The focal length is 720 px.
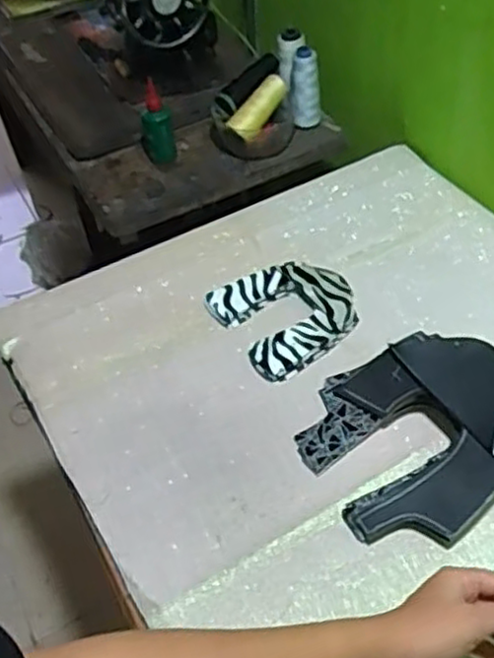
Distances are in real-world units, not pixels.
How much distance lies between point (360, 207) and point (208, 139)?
0.312 m

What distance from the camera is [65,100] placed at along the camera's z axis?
1.215m

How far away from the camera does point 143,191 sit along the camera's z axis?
105.0 centimetres

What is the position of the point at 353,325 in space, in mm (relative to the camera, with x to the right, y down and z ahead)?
(119, -4, 802)

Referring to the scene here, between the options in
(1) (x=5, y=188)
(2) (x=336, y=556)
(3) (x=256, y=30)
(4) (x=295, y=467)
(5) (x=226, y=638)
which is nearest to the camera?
(5) (x=226, y=638)

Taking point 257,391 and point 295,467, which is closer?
point 295,467

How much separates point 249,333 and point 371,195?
11.52 inches

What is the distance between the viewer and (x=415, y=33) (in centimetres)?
95.5

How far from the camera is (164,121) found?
1041 millimetres

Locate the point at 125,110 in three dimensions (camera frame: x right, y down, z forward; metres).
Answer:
(-0.190, -0.342, 1.149)

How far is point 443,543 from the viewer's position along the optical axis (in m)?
0.609

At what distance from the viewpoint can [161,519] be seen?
667 mm

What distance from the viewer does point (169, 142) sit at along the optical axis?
106.2 centimetres

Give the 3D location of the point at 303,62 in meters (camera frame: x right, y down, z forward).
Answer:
(0.081, -0.381, 1.041)

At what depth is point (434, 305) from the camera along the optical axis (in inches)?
32.25

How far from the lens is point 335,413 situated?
71.4 centimetres

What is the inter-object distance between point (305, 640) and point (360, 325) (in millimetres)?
423

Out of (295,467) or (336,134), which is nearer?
(295,467)

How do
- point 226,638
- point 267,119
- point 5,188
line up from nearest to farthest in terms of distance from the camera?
point 226,638, point 267,119, point 5,188

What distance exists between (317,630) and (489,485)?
23.8cm

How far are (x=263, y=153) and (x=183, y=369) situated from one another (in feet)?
1.408

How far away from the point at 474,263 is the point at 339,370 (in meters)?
0.242

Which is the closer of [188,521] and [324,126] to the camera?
[188,521]
